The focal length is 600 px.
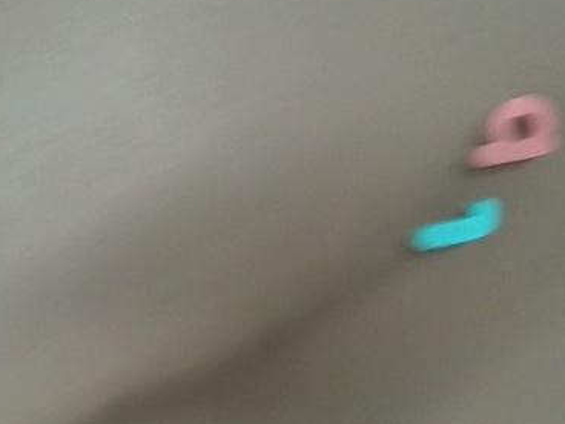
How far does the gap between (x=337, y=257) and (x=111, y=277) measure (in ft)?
0.30

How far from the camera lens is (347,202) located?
24.8 cm

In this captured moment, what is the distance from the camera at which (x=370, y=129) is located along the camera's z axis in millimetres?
248

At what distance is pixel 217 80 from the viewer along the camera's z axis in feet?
0.77

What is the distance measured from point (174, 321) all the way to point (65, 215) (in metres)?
0.06

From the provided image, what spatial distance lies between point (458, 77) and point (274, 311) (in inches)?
4.69

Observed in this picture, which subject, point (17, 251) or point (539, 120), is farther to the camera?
point (539, 120)

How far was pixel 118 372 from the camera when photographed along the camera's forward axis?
0.756 ft

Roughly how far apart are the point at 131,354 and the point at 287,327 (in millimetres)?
65

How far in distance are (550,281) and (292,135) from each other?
129 millimetres

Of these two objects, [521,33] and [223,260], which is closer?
[223,260]

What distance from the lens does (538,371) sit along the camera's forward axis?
26.9 centimetres

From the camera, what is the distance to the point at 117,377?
230mm

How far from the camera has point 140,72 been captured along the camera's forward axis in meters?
0.23

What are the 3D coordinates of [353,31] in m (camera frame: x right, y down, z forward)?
(0.027, -0.069, 0.245)

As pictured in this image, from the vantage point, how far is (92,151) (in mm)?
225

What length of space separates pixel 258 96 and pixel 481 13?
95 mm

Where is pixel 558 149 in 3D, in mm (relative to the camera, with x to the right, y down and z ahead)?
(113, -25, 266)

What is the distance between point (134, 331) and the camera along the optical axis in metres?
0.23

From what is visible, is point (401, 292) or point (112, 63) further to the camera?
point (401, 292)

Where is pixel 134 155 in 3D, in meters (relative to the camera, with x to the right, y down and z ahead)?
(-0.057, -0.022, 0.229)
